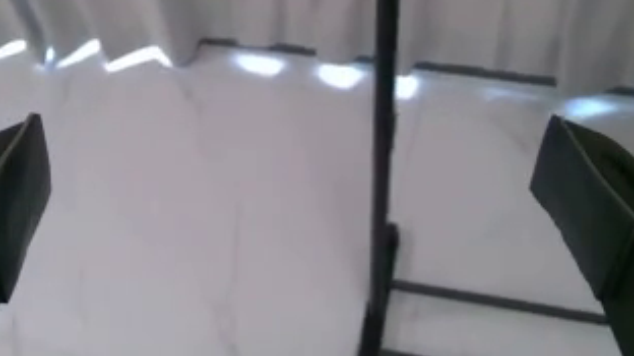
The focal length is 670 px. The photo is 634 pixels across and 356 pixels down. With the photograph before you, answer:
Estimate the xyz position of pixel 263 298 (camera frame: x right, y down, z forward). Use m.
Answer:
(-0.105, 0.228, 1.257)

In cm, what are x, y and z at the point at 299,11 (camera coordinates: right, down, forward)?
(-4.5, -40.2, 158.8)

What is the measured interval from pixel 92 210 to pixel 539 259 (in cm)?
91.4

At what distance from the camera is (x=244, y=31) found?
1689mm

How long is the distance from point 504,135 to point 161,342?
853 millimetres

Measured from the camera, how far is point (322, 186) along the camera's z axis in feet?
4.66

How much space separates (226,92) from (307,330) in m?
0.66

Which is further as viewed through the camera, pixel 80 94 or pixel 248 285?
pixel 80 94

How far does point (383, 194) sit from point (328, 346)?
0.39 meters

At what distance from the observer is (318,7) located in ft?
5.09

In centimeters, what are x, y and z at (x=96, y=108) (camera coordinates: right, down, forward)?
(-55.2, -17.2, 159.2)

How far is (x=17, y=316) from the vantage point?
4.063ft

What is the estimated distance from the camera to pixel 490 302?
1.24m

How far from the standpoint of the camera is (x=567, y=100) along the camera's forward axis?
1556 mm

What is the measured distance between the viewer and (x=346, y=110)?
1554 mm

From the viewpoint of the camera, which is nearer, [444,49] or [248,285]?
[248,285]

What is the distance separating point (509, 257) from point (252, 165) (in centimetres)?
55.7

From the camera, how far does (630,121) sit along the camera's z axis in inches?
59.32

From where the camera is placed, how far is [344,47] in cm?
162.5

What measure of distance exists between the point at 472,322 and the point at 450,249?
0.508ft

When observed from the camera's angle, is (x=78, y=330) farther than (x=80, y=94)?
No
